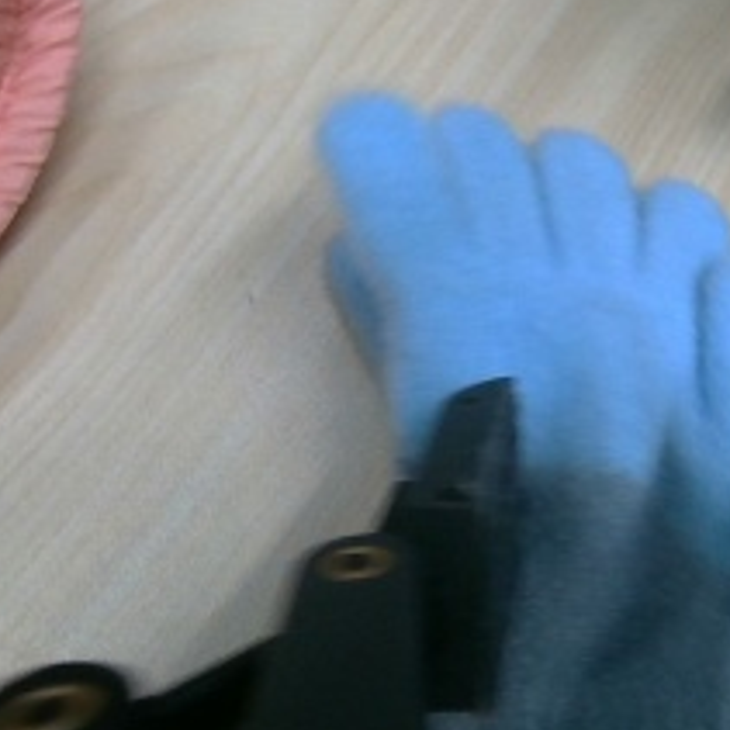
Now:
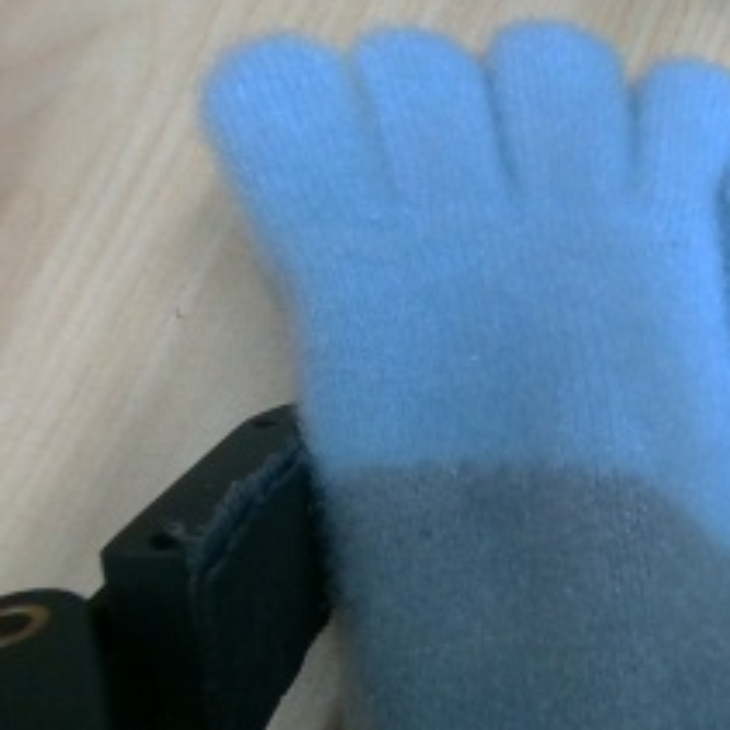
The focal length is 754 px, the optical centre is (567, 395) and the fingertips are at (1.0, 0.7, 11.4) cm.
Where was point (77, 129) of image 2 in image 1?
[183, 133]
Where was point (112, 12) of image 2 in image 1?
[226, 44]
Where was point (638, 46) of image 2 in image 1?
[644, 165]
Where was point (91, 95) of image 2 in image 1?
[199, 108]
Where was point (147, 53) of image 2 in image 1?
[250, 84]
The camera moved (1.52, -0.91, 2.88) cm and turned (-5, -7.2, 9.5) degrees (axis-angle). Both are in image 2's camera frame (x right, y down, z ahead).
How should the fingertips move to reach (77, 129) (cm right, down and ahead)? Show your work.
In image 1: (183, 133)
Lens distortion: small
With the camera's turn undone = (183, 133) rotated by (5, 7.2, -9.5) degrees = (245, 133)
Shift in x = 245 - 77 = 168 px
Pixels from centre = 245 - 567 = -322 px
Depth = (focal length * move right - pixels from centre * move ahead) / shift = (754 * 1.52 - (-322) * 2.88) / 168 = (1146.08 - (-927.36)) / 168 = 2073.44 / 168 = 12.3 cm
Right of the camera = (x - centre x) * depth / focal length = (77 - 567) * 12.3 / 754 = -8.0 cm
Down from the camera = (y - centre y) * depth / focal length = (129 - 395) * 12.3 / 754 = -4.3 cm
Offset = (right, down, depth) - fingertips = (-8.0, -4.3, 12.3) - (1.0, 0.7, 11.4) = (-9.0, -5.0, 0.9) cm
Between the fingers? no
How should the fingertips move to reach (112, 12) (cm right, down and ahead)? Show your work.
In image 1: (226, 44)
Lens distortion: small
With the camera's turn undone = (226, 44) rotated by (5, 7.2, -9.5) degrees = (266, 36)
Shift in x = 266 - 112 = 154 px
Pixels from centre = 266 - 567 = -301 px
Depth = (focal length * move right - pixels from centre * move ahead) / shift = (754 * 1.52 - (-301) * 2.88) / 154 = (1146.08 - (-866.88)) / 154 = 2012.96 / 154 = 13.1 cm
Right of the camera = (x - centre x) * depth / focal length = (112 - 567) * 13.1 / 754 = -7.9 cm
Down from the camera = (y - centre y) * depth / focal length = (12 - 395) * 13.1 / 754 = -6.7 cm
Offset = (right, down, depth) - fingertips = (-7.9, -6.7, 13.1) - (1.0, 0.7, 11.4) = (-8.9, -7.4, 1.7) cm
Between the fingers? no
